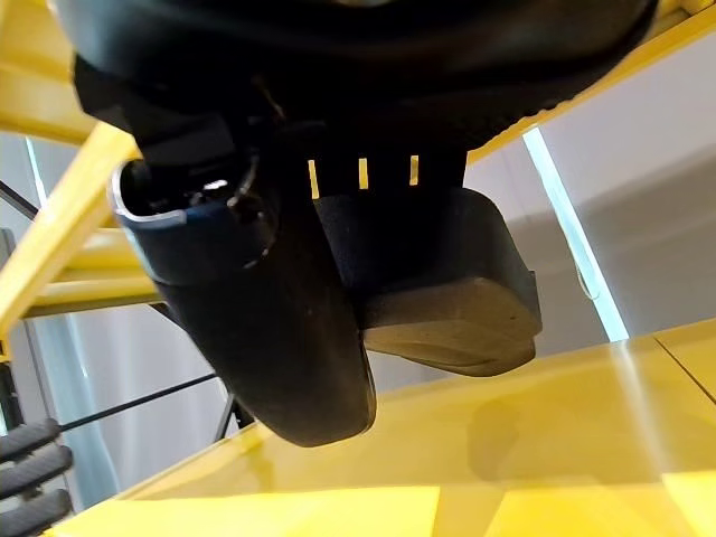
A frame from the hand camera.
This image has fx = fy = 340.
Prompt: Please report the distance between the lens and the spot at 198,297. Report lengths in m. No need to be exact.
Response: I'd estimate 0.06 meters.

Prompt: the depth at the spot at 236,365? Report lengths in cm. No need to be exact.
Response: 7 centimeters, roughly.

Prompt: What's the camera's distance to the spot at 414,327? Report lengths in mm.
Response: Maybe 110 millimeters.

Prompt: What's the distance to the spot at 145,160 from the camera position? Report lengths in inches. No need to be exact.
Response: 2 inches from the camera.

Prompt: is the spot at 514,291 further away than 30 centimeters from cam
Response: Nope.

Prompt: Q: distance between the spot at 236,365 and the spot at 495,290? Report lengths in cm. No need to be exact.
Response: roughly 8 centimeters

